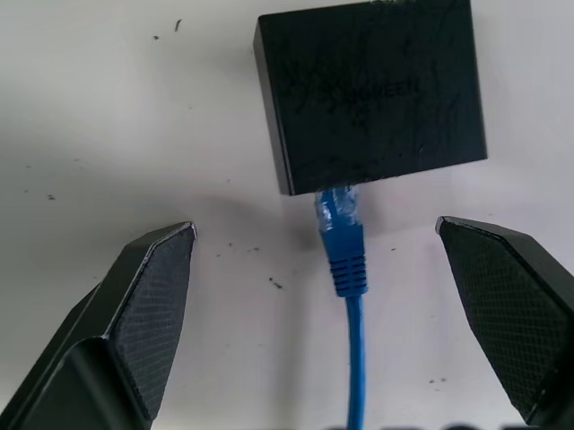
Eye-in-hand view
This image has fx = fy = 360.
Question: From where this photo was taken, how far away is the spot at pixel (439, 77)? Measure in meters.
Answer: 0.088

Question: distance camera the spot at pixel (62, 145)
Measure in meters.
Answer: 0.094

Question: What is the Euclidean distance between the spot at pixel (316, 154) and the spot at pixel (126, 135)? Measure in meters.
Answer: 0.052

